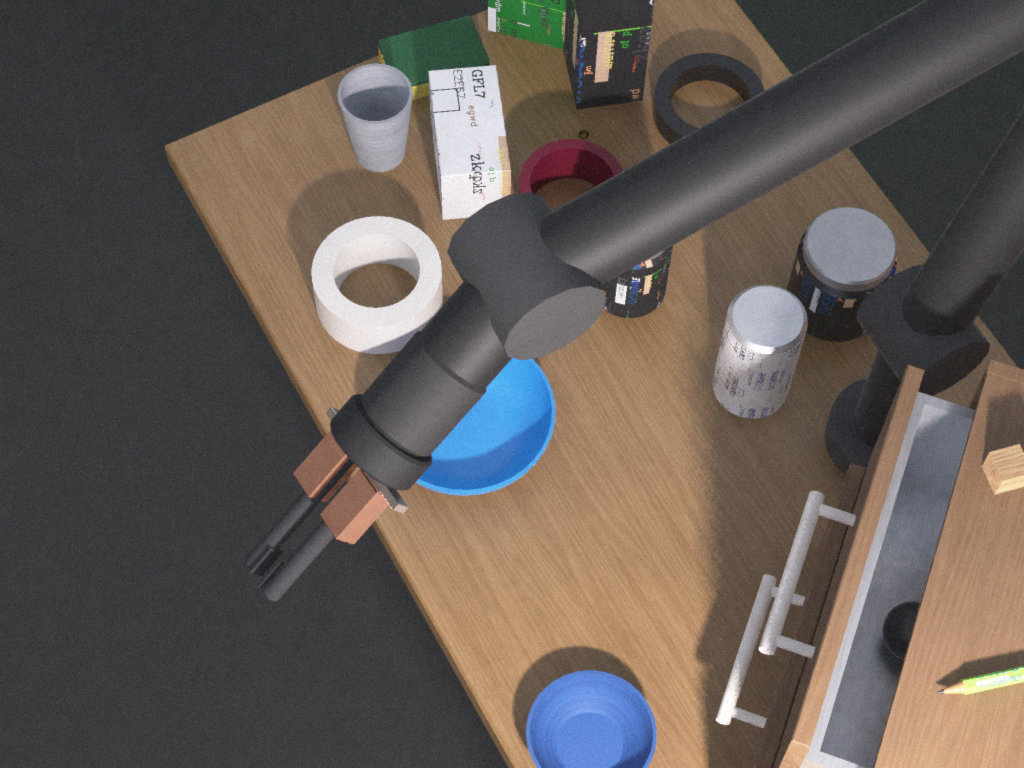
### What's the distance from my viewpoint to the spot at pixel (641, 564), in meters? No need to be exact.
1.6 m

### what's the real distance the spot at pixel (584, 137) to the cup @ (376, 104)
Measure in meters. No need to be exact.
0.2 m

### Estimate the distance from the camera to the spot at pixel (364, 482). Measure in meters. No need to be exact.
1.2 m

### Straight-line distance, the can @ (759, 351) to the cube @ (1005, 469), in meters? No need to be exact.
0.3 m

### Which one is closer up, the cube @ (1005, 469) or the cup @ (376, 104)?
The cube

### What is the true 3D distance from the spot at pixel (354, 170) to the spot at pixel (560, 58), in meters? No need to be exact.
0.2 m

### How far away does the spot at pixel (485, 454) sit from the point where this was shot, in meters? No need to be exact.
1.6 m

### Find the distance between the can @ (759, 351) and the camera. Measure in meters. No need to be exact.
1.5 m

